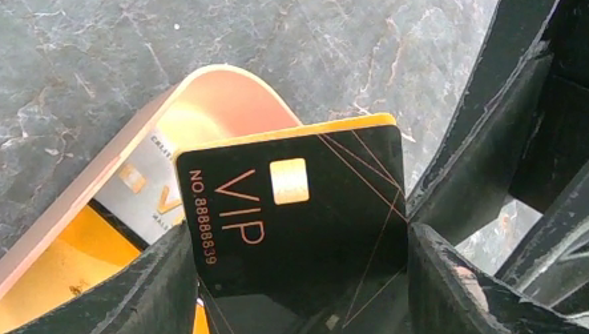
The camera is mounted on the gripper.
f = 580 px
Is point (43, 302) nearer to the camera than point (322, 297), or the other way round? Point (322, 297)
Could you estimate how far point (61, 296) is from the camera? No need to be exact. 19 cm
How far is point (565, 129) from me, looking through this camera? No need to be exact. 19 cm
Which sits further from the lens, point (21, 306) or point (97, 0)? Point (97, 0)
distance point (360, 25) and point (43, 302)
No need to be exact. 30 cm
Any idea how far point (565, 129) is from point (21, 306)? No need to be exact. 18 cm
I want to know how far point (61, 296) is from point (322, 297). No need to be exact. 10 cm
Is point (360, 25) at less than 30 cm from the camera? No
